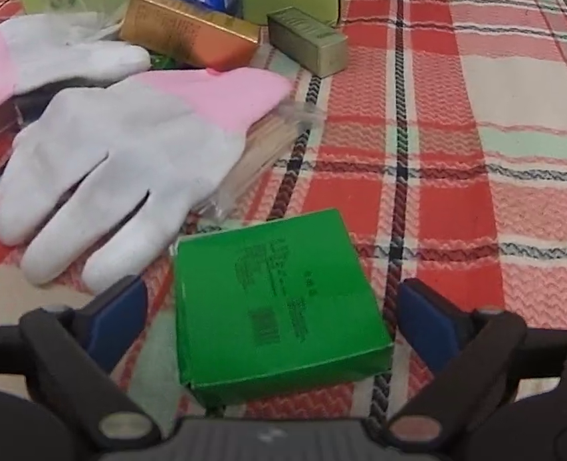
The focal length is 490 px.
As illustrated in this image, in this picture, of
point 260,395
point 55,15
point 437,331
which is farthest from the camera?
point 55,15

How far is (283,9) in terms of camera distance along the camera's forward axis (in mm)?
326

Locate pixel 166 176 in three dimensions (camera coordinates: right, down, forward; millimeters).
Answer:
(-46, -21, 192)

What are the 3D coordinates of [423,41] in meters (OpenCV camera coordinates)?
(0.098, -0.128, 0.315)

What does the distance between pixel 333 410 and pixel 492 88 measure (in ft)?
0.726

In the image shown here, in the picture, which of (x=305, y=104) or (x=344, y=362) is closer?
(x=344, y=362)

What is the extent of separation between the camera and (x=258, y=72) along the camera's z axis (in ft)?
0.829

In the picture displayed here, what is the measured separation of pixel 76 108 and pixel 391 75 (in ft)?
0.609

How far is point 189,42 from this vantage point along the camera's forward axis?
0.894 feet

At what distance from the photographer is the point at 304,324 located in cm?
13.4

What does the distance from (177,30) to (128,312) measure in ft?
0.664

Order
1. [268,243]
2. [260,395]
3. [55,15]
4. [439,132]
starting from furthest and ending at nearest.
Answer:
[55,15] > [439,132] > [268,243] > [260,395]

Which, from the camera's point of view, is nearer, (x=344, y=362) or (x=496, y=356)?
(x=496, y=356)

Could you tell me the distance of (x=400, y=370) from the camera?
0.154m

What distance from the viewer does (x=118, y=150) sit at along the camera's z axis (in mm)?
186

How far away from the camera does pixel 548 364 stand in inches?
3.37

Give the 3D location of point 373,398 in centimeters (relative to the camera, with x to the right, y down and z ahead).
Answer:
(2.8, 5.3, 14.6)

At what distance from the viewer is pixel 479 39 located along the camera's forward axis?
0.313 metres

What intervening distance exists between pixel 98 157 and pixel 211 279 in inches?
3.03

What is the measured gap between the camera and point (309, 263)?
14.7 cm

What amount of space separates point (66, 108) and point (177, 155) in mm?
53

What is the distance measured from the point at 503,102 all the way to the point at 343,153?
0.108 meters

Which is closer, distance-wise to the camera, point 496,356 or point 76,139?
point 496,356
